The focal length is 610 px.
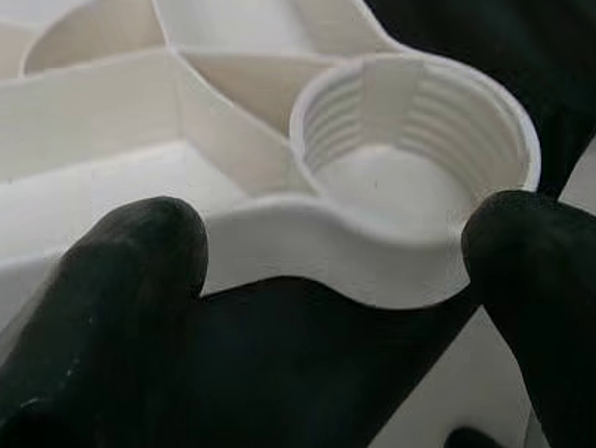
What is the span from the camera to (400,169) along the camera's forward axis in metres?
0.149

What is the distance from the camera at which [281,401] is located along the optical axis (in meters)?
0.124

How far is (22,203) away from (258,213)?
0.066m

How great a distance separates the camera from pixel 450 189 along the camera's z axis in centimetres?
14.6

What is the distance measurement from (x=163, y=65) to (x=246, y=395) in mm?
78

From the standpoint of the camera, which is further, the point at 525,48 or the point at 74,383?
the point at 525,48

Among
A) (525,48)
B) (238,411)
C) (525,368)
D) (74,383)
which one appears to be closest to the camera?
(74,383)

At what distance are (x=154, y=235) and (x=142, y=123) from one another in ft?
0.250

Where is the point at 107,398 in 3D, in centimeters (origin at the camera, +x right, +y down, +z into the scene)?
(-1.9, 1.7, 6.1)

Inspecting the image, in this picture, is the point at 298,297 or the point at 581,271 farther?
the point at 298,297

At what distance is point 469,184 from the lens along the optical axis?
144mm

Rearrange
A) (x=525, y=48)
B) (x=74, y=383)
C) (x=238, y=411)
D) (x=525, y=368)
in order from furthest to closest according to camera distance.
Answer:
(x=525, y=48), (x=238, y=411), (x=525, y=368), (x=74, y=383)

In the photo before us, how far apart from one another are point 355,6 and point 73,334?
127 millimetres

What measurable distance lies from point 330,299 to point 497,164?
0.157 ft

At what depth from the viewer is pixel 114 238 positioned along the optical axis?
78 mm

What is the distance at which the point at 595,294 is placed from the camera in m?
0.069

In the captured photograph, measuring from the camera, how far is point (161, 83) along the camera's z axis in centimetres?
14.6

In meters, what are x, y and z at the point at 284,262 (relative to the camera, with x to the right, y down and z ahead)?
(-0.003, 0.008, 0.130)

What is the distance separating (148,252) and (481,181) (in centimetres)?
8.8

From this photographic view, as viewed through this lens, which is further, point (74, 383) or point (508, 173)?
point (508, 173)

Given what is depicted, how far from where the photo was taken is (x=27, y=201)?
0.478 feet

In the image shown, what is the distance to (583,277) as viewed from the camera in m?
0.071

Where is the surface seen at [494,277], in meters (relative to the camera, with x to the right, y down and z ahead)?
(0.029, 0.008, 0.091)
